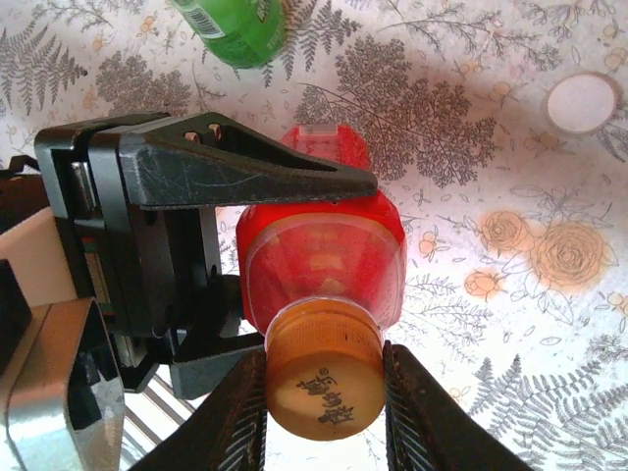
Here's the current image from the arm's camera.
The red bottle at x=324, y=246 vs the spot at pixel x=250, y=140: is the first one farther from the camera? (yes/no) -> No
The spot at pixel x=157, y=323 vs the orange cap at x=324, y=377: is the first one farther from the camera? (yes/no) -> Yes
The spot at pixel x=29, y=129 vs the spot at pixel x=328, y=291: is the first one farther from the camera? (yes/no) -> Yes
